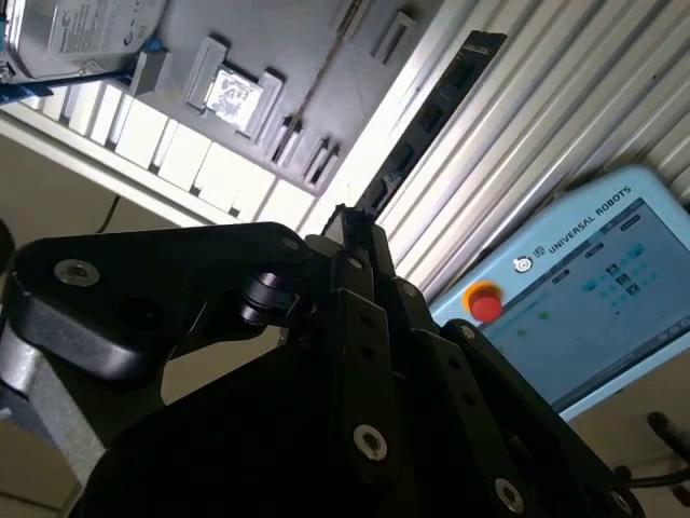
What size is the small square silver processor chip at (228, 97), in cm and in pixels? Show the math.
Real span ≈ 3.7 cm
Edge pixels: (210, 88), (255, 110)
Span in the image = √((255 − 210)² + (110 − 88)²) = 50 px
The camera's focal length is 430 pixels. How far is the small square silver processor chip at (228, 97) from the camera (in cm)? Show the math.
Distance = focal length × real span / span in the image = 430 × 3.7 / 50 = 31.8 cm
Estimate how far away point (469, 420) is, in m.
0.07
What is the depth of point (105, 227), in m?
0.41
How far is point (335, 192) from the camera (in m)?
0.39
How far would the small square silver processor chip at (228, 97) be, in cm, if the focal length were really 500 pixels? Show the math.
Distance = focal length × real span / span in the image = 500 × 3.7 / 50 = 37.0 cm
